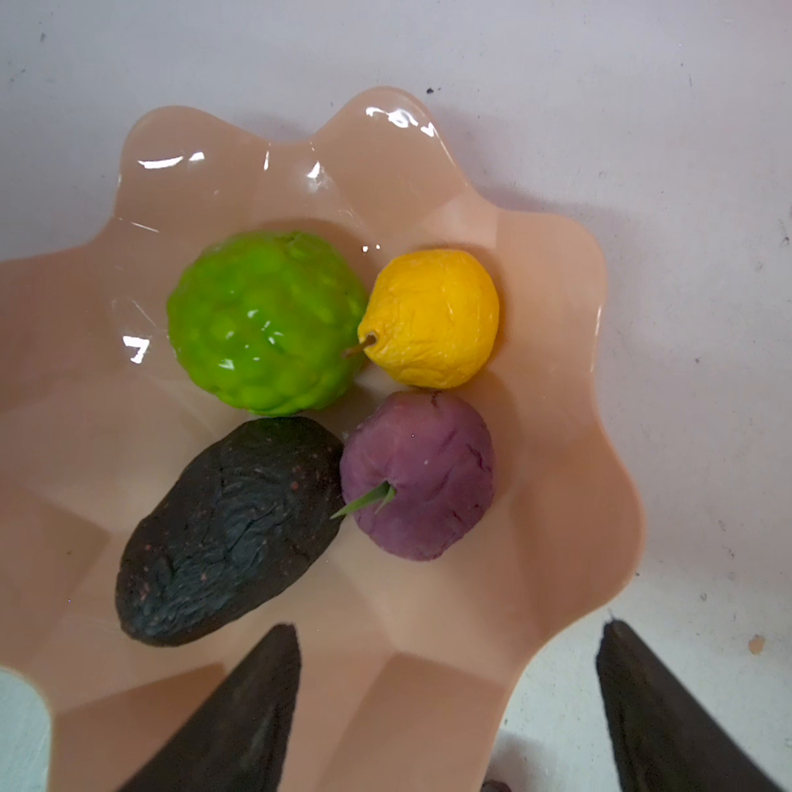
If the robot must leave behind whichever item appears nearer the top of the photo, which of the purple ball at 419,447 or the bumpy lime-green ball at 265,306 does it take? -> the purple ball
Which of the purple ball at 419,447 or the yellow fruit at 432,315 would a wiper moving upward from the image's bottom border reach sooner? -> the purple ball
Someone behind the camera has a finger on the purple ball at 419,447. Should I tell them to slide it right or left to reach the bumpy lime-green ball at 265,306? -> left
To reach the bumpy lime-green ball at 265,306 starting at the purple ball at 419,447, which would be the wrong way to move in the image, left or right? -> right
